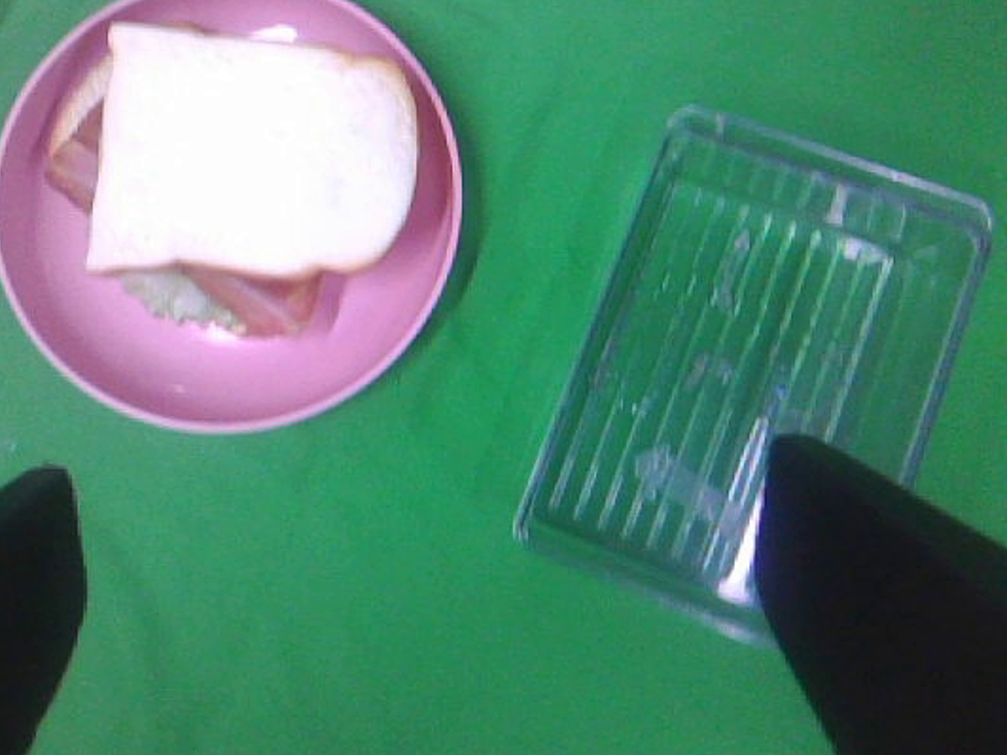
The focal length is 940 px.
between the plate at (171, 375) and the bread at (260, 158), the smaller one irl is the bread.
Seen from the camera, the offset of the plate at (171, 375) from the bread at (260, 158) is 1.8 in to the left, 3.6 in down and 1.5 in forward.
